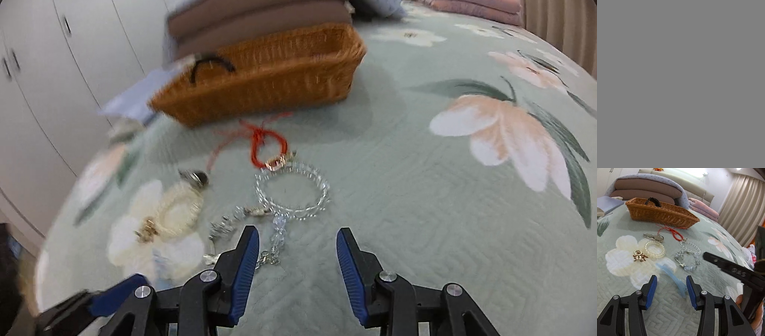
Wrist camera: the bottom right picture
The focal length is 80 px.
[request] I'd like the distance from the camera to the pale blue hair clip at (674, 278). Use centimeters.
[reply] ~13.6 cm
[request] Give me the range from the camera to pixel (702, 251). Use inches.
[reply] ~9.8 in
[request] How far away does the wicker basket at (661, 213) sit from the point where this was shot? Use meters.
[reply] ~0.232 m
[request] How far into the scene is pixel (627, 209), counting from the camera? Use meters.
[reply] ~0.286 m
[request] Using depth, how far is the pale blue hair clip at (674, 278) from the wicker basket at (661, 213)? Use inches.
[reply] ~8.0 in
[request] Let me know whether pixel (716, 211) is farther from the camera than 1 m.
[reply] Yep
